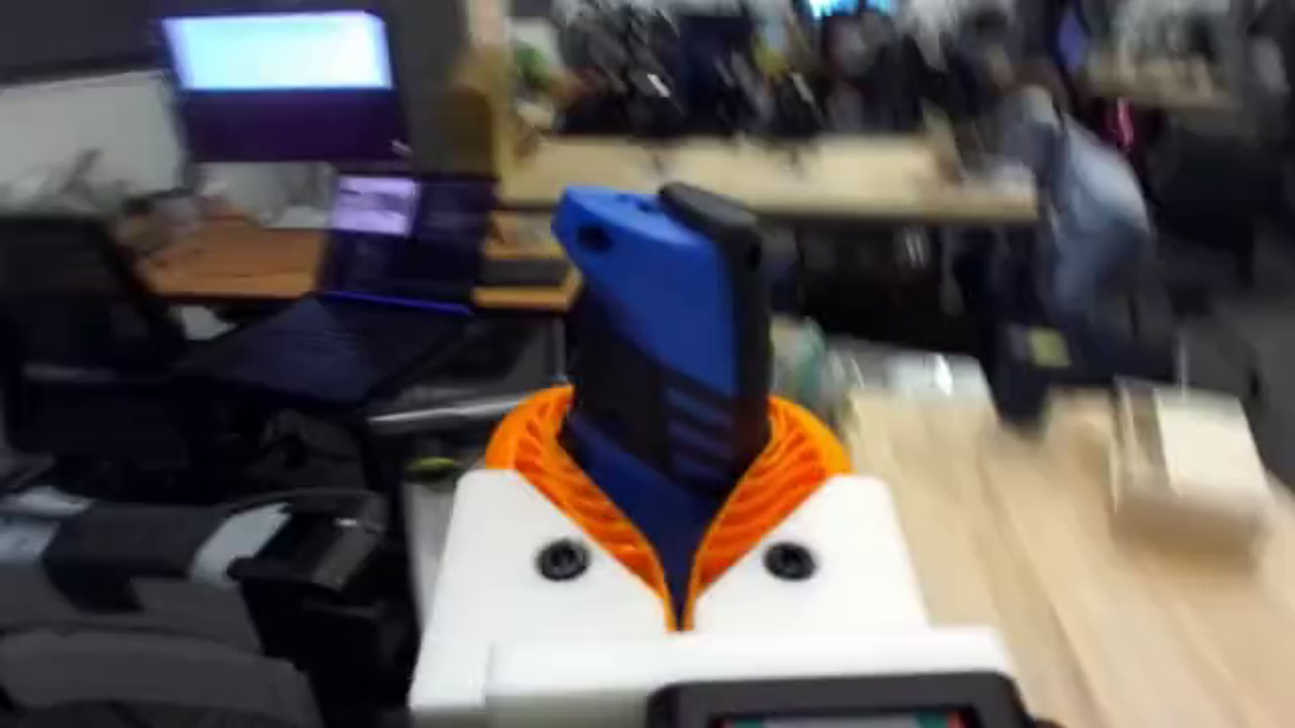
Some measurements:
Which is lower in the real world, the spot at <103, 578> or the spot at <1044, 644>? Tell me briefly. Of the spot at <103, 578> and the spot at <1044, 644>, the spot at <1044, 644> is lower.
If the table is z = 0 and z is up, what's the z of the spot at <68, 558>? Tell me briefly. The spot at <68, 558> is 22.0 centimetres above the table.
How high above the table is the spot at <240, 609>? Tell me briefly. Relative to the table, the height of the spot at <240, 609> is 19.5 centimetres.
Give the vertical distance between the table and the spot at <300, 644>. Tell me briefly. Relative to the table, the height of the spot at <300, 644> is 17.4 centimetres.
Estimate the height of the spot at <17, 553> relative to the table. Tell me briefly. The spot at <17, 553> is 22.3 centimetres above the table.
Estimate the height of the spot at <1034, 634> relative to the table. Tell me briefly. The spot at <1034, 634> is 0.0 centimetres above the table.
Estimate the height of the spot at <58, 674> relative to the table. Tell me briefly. The spot at <58, 674> is 14.4 centimetres above the table.
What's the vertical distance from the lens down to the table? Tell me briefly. The lens's height over the table is 45.2 centimetres.
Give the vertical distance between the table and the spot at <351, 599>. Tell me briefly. The spot at <351, 599> is 20.0 centimetres above the table.
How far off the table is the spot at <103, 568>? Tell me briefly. Relative to the table, the height of the spot at <103, 568> is 21.6 centimetres.
